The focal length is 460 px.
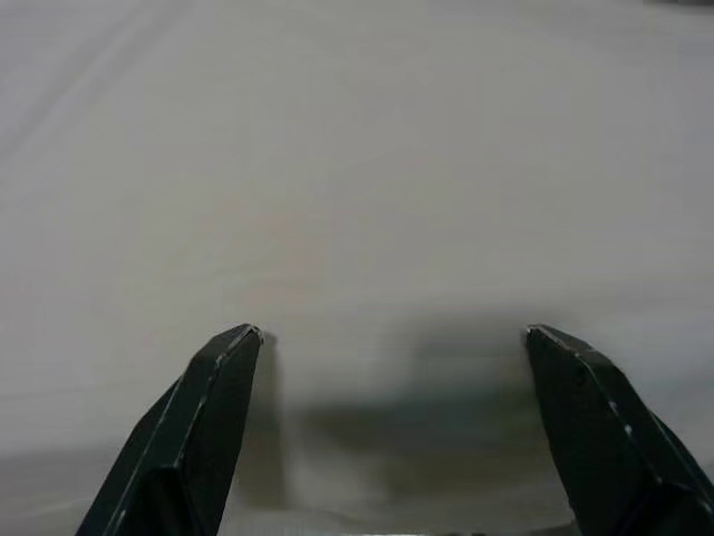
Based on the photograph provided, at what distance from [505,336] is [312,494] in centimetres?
5.9

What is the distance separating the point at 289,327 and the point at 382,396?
27 millimetres

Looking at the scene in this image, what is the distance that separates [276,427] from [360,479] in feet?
0.078

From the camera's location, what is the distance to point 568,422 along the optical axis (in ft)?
0.284

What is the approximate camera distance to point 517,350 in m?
0.106

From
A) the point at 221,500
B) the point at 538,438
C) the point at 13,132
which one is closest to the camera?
the point at 221,500

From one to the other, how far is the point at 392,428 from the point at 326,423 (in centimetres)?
1.5

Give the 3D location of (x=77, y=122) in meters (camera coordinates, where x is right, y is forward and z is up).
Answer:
(-0.099, 0.158, 0.051)

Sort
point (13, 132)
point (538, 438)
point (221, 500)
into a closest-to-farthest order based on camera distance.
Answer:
point (221, 500), point (538, 438), point (13, 132)

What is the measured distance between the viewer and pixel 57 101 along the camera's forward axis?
163 millimetres

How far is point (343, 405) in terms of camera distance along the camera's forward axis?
106mm

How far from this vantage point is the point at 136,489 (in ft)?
0.208

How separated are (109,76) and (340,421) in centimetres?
15.0

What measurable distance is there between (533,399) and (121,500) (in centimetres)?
8.3

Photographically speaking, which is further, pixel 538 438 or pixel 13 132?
pixel 13 132

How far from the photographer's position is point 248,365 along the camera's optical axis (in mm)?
97

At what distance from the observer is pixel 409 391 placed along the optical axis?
105 mm

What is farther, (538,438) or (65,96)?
(65,96)

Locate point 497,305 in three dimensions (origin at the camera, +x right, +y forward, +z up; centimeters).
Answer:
(3.3, 10.9, -0.9)

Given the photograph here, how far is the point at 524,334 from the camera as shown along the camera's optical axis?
0.107 metres

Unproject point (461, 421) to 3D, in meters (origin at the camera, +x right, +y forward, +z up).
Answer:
(0.024, 0.105, -0.036)

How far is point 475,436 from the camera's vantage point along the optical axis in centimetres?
10.4

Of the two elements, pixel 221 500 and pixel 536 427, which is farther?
pixel 536 427
